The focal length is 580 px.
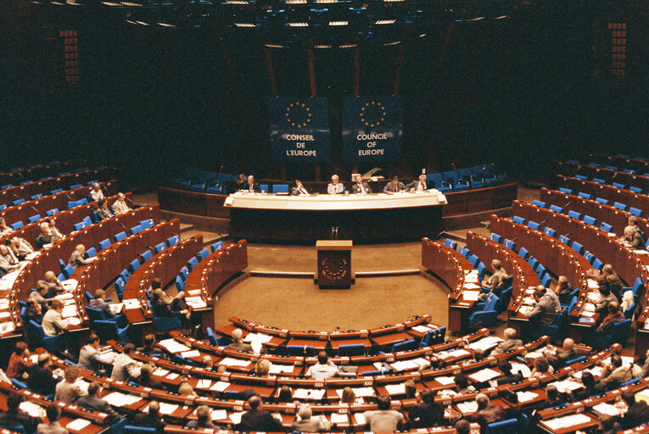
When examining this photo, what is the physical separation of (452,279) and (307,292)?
3.25 m

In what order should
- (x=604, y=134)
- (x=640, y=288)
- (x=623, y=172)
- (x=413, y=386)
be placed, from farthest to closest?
(x=604, y=134)
(x=623, y=172)
(x=640, y=288)
(x=413, y=386)

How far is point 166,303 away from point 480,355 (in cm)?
558

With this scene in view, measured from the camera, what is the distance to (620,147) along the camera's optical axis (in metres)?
21.4

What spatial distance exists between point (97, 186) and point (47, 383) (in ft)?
33.7

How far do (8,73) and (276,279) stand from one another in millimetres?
13355

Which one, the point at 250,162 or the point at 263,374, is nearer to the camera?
the point at 263,374

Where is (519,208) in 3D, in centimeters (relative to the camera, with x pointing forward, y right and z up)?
(1638, 550, 23)

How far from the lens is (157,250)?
549 inches

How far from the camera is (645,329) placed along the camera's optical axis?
862cm

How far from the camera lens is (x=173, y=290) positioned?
42.9ft

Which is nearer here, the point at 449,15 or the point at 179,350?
the point at 179,350

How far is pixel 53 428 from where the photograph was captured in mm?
6004

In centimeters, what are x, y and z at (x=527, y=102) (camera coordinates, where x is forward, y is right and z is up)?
(2228, 777, 441)

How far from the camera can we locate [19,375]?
795cm

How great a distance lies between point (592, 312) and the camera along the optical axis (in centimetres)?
966

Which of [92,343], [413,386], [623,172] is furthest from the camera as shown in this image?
[623,172]

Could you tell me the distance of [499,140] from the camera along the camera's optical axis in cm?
2238

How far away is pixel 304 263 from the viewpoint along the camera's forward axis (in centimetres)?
1508

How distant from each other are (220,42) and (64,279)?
882cm

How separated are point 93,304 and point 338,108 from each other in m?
11.1

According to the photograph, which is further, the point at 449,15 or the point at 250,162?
the point at 250,162

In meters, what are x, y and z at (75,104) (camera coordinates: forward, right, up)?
(22.16, -9.47, 4.28)
